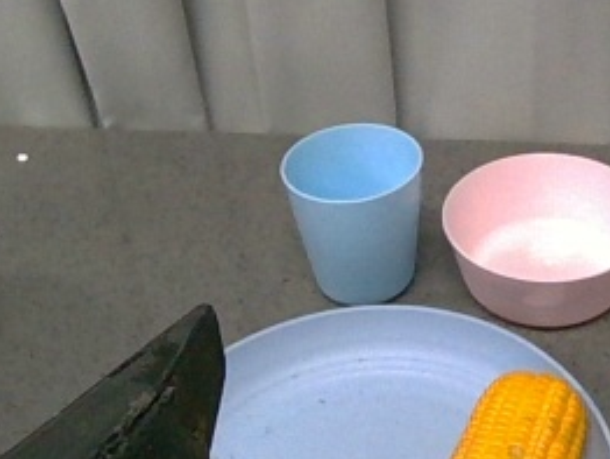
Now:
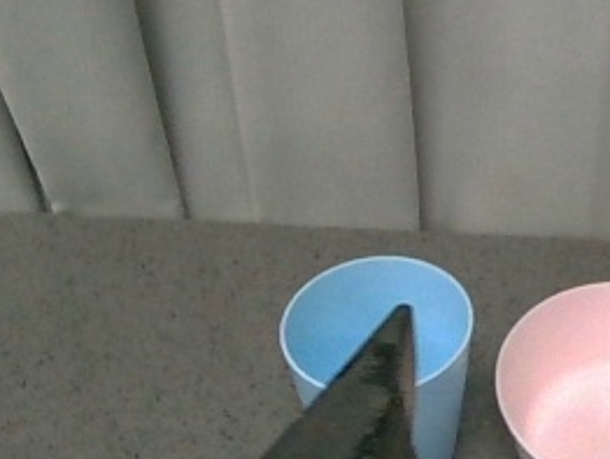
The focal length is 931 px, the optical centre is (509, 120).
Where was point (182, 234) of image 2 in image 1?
[207, 140]
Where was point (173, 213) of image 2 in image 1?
[200, 125]
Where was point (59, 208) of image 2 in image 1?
[109, 123]
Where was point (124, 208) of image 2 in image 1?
[161, 123]
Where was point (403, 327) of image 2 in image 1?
on the gripper
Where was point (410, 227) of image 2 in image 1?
hidden
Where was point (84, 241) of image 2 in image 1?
[130, 146]
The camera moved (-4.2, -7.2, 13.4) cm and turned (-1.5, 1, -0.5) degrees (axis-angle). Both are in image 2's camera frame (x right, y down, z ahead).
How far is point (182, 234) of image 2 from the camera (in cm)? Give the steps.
Match in image 1: (207, 140)
Lens distortion: small
Corrected for the turn = (207, 140) rotated by (1.5, -1, 0.5) degrees = (189, 113)
Parallax in y = 113 - 234 = -121 px
Pixels from centre = 113 - 120 = -7 px
Depth = (focal length * move down - pixels from centre * move ahead) / parallax = (931 * (-7.2) - (-7) * 13.4) / (-121) = (-6703.2 - (-93.8)) / (-121) = -6609.4 / (-121) = 54.6 cm
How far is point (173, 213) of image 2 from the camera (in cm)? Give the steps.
Match in image 1: (200, 125)
Lens distortion: small
Corrected for the turn = (200, 125) rotated by (1.5, -1, 0.5) degrees = (182, 98)
Parallax in y = 98 - 213 = -115 px
Pixels from centre = 98 - 120 = -22 px
Depth = (focal length * move down - pixels from centre * move ahead) / parallax = (931 * (-7.2) - (-22) * 13.4) / (-115) = (-6703.2 - (-294.8)) / (-115) = -6408.4 / (-115) = 55.7 cm
